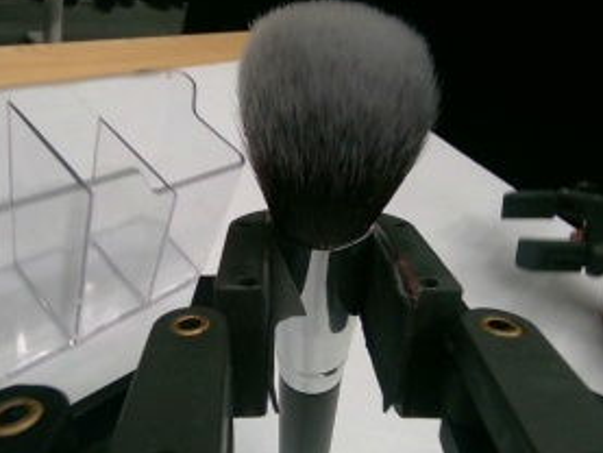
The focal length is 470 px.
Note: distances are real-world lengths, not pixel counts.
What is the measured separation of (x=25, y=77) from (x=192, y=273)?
0.855 feet

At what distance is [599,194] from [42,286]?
39.1 centimetres

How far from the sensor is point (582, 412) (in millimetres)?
56

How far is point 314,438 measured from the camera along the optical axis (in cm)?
13.5

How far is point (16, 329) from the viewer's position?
0.179 metres

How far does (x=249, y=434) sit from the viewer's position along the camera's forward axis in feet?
0.724

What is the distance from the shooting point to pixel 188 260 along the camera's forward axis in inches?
9.83

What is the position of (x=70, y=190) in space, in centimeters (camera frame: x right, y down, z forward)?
(-7.6, -1.2, 15.0)

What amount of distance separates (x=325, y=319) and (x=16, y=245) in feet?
0.365

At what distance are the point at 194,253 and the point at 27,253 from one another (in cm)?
10.3

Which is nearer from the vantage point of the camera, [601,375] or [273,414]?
[273,414]

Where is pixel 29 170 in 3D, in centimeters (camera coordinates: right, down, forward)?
(-11.0, -2.2, 18.3)

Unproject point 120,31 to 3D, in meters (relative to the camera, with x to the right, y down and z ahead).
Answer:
(-0.772, -0.833, 1.969)

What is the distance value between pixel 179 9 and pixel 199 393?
264.7 centimetres

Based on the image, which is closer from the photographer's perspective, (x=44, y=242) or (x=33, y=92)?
(x=44, y=242)

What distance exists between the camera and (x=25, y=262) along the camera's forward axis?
0.515 feet

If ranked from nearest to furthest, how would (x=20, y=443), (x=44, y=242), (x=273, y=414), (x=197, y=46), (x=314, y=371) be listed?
(x=20, y=443), (x=314, y=371), (x=44, y=242), (x=273, y=414), (x=197, y=46)

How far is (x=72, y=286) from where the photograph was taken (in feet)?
0.610

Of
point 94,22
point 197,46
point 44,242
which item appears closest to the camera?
point 44,242

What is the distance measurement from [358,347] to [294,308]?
206mm

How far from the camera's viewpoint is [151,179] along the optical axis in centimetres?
24.4

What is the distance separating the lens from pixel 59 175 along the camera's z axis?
16.8 centimetres

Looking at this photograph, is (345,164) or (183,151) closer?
(345,164)
